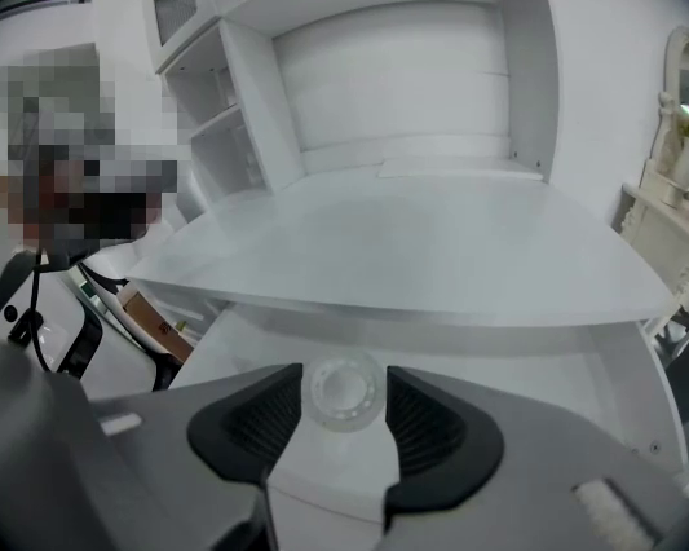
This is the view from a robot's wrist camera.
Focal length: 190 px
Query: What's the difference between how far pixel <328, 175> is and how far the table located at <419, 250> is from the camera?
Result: roughly 388 mm
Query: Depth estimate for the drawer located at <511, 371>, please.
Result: roughly 196 mm
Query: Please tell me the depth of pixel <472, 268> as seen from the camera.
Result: roughly 159 mm
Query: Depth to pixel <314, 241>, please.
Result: roughly 245 mm
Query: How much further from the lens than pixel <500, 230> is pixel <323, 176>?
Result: roughly 382 mm
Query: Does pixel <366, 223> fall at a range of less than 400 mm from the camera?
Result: yes
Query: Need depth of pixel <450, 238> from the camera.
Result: roughly 199 mm
